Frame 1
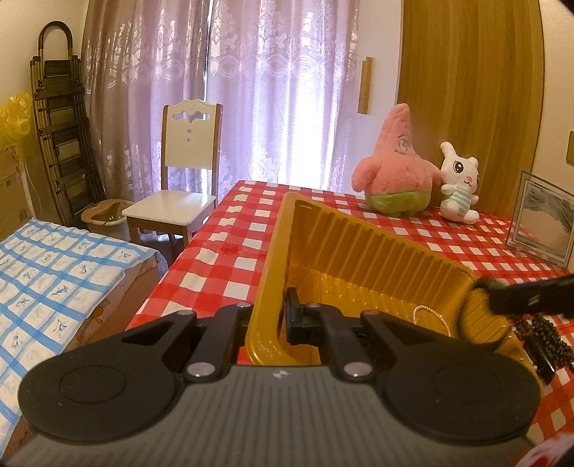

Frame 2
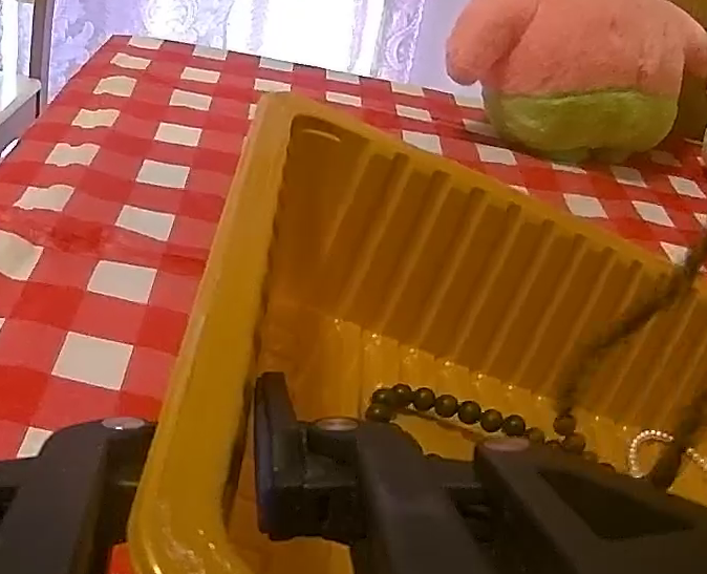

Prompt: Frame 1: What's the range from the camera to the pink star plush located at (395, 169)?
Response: 49.8 cm

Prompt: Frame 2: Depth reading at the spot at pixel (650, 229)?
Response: 50.5 cm

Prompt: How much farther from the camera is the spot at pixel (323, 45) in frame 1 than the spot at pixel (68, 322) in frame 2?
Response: 85.8 cm

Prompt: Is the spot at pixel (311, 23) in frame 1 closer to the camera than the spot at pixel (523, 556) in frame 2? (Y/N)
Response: N

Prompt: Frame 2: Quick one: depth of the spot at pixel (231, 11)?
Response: 143.0 cm

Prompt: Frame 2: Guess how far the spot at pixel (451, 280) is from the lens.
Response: 28.3 cm

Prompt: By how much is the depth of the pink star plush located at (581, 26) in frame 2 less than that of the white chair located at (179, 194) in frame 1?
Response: 98.2 cm

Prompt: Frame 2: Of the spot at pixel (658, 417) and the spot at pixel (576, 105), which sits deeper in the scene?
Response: the spot at pixel (576, 105)

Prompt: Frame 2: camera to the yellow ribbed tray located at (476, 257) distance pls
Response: 28.1 cm

